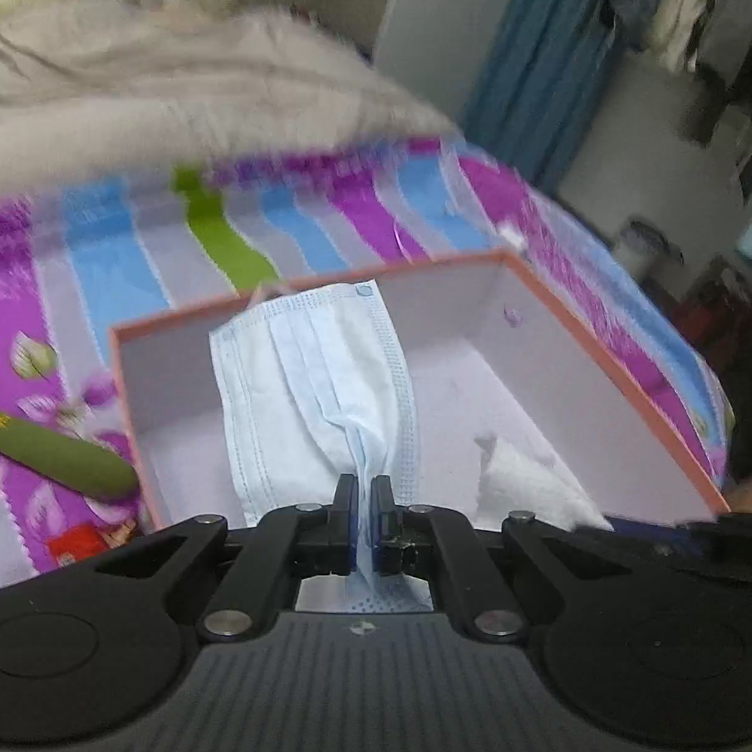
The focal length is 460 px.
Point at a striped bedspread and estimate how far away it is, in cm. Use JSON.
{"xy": [5, 302], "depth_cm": 34.6}
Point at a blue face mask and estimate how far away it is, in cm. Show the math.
Position in the image: (312, 377)
Opposite edges: (232, 471), (417, 440)
Span in the image = √((417 − 232)² + (471 − 440)²) = 188 px
True span ≈ 6.8 cm
Depth = focal length × true span ÷ span in the image = 460 × 6.8 ÷ 188 = 16.6 cm
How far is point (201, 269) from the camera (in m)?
0.441
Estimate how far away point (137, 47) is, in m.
0.596
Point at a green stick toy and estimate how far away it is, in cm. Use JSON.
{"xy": [81, 466], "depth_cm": 27.9}
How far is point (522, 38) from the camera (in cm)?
165.8
